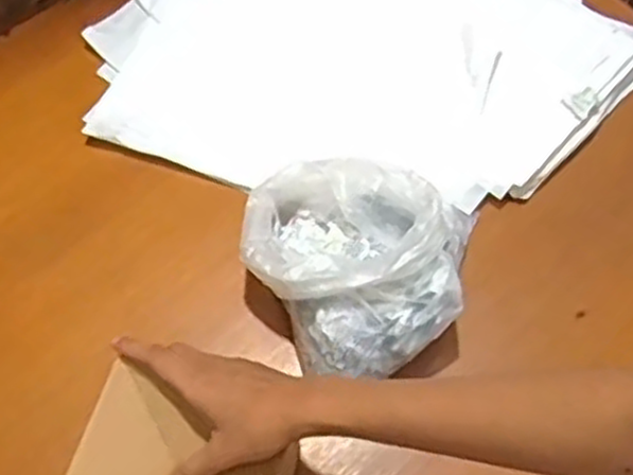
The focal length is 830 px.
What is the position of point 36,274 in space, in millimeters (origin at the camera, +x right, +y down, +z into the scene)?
(-253, 33, 746)

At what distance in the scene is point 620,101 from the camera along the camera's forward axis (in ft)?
2.675

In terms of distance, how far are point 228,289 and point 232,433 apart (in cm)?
20.8

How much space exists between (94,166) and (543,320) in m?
0.436

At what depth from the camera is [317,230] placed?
0.744 metres

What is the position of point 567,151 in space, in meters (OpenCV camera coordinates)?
(0.239, -0.082, 0.787)

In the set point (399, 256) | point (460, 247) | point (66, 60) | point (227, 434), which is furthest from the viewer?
point (66, 60)

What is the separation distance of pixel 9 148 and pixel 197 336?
10.70 inches

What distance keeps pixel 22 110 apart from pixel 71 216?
14.0 cm

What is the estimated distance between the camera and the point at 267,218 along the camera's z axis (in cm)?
71.7

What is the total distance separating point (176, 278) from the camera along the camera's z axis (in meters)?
0.744

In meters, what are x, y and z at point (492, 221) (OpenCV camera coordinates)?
(0.161, -0.015, 0.756)

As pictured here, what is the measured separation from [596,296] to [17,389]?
51.0 centimetres

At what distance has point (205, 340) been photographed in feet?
2.371

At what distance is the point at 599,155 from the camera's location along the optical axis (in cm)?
79.3

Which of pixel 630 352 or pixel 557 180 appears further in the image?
pixel 557 180

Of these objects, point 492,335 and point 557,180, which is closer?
point 492,335

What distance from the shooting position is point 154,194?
0.772m

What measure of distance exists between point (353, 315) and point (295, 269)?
0.198 feet

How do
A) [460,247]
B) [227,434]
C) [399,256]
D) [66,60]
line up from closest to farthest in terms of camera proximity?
[227,434]
[399,256]
[460,247]
[66,60]

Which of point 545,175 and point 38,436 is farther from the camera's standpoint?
point 545,175

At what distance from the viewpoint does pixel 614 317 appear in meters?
0.719

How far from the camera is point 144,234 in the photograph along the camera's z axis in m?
0.759
